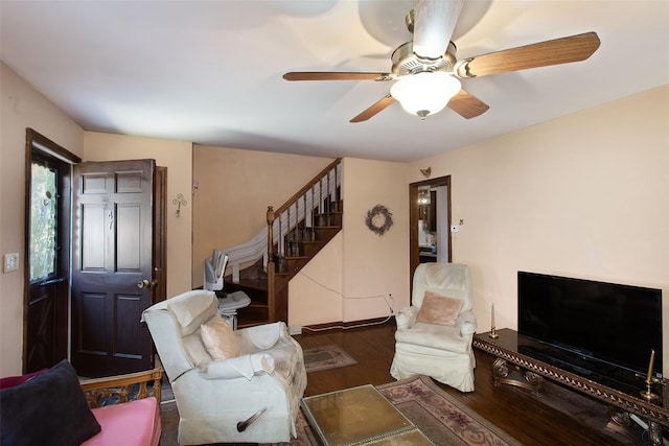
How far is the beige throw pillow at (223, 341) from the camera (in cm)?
214.3
